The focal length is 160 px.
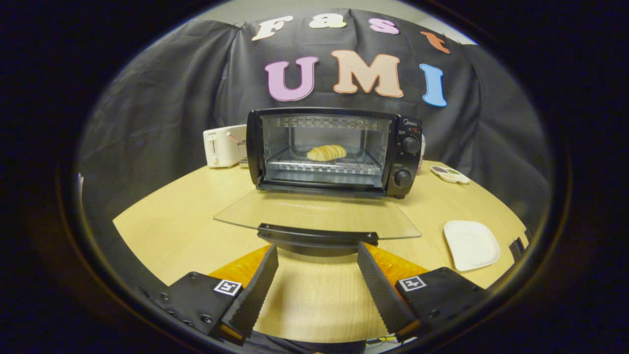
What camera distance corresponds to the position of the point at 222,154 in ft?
1.61

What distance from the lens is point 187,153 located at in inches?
24.52

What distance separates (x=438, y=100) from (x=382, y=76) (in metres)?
0.35

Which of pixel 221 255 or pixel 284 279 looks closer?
pixel 284 279

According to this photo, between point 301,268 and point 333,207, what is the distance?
0.16 m

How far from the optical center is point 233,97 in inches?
28.38

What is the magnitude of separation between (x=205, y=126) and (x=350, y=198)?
890mm

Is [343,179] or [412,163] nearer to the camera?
[412,163]

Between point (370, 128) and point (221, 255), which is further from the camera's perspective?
point (370, 128)

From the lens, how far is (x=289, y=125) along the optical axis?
340 millimetres

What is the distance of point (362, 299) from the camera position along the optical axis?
0.13 meters

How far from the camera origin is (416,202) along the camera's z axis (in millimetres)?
329

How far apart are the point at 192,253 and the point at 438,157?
1094mm

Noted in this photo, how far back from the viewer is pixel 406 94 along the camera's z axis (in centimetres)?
60.2

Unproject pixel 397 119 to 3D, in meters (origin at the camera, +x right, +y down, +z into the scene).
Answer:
(0.146, -0.137, 0.251)

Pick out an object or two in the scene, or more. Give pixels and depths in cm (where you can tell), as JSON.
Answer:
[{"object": "small white dish", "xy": [449, 175], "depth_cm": 48.0}, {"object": "orange mat", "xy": [392, 265], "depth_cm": 9.3}, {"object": "empty white square plate", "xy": [471, 245]}, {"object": "wooden table", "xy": [176, 206]}, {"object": "pale yellow bread roll", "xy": [326, 153], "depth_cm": 36.1}, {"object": "dark door handle", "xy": [317, 236]}]

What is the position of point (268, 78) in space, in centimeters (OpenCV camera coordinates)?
(-26.9, -64.5, 65.8)

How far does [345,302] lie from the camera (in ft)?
0.42
